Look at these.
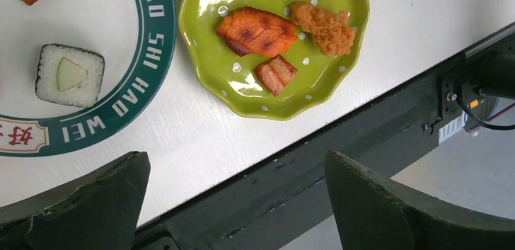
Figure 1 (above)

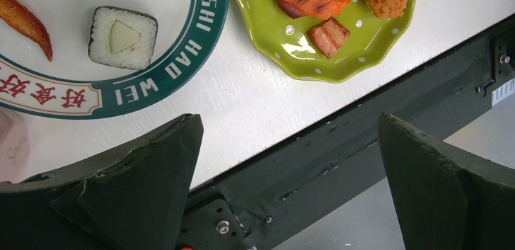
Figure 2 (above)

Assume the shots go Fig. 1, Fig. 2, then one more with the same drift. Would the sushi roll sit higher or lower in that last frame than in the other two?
higher
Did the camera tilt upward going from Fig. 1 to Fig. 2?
no
